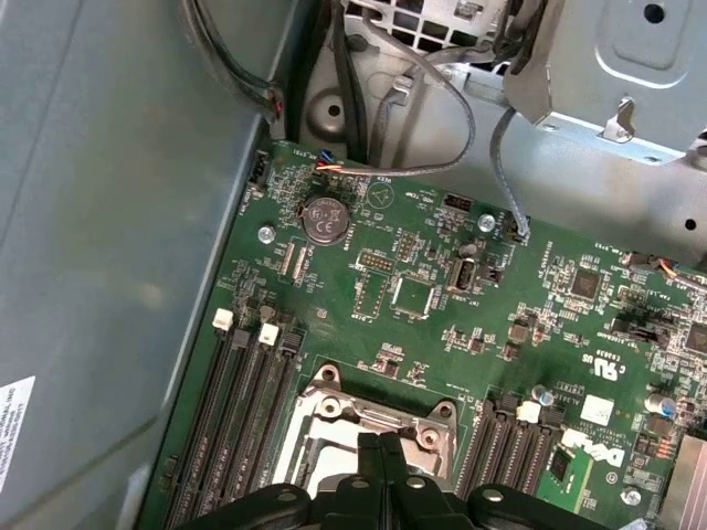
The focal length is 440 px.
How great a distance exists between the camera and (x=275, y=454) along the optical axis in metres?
0.199

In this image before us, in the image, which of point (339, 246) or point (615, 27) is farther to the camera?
point (339, 246)

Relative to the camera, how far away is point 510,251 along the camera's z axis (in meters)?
0.202

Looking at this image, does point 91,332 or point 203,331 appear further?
point 203,331

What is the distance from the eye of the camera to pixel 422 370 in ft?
0.660

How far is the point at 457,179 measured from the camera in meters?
0.216

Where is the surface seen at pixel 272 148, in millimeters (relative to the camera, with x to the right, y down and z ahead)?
(-38, -57, 203)

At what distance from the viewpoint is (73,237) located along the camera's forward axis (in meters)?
0.099

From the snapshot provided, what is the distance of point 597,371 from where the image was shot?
20.1cm

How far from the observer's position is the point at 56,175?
0.087 metres

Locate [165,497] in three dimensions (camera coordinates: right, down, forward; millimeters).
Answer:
(-87, 105, 200)

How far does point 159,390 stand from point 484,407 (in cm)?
14.4

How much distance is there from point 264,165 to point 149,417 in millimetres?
120

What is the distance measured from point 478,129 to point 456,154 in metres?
0.017

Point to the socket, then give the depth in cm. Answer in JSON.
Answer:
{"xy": [333, 424], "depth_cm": 19.5}

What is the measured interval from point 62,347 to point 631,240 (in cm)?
24.0

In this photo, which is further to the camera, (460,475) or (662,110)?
(460,475)

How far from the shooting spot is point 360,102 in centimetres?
21.6
